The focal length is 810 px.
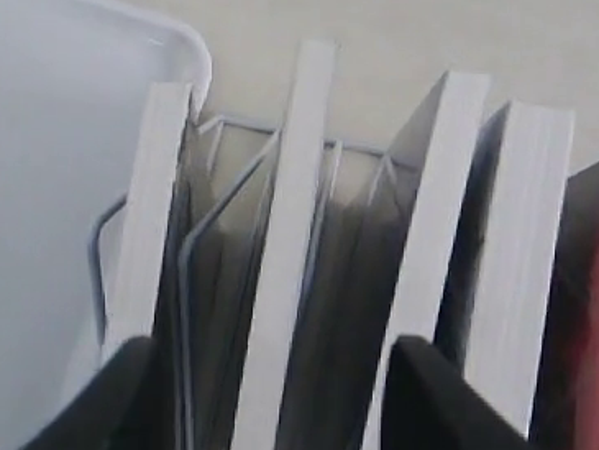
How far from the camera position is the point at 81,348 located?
409mm

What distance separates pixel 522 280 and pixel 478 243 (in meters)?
0.015

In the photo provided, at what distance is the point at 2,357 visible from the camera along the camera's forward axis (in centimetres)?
40.9

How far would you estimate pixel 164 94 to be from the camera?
0.685 feet

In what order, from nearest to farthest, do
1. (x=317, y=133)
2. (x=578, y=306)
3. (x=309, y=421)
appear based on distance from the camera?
(x=317, y=133) < (x=578, y=306) < (x=309, y=421)

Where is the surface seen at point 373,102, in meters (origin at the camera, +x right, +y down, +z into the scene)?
(0.040, -0.066, 0.437)

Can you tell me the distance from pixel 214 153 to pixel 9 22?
14.0cm

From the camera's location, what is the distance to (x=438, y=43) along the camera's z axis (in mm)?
444

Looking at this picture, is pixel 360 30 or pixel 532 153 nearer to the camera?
pixel 532 153

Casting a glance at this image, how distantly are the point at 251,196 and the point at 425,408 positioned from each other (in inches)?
13.08

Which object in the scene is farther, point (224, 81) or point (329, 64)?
point (224, 81)

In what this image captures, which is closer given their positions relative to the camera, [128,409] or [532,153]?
[128,409]

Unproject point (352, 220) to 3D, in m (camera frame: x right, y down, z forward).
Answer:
(0.027, -0.002, 0.423)

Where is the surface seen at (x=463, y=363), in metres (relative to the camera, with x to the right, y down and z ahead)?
(0.040, 0.033, 0.200)

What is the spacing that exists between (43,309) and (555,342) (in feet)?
0.880

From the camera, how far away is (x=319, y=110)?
20.9 cm

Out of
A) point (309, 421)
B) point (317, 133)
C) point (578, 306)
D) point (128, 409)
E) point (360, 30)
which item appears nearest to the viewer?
point (128, 409)

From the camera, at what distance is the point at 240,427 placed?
19.3 cm

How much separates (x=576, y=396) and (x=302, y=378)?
0.205 m

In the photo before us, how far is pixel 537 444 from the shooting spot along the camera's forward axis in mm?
238

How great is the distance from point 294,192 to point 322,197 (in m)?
0.220

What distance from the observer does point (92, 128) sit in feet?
1.419

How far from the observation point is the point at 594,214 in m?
0.234
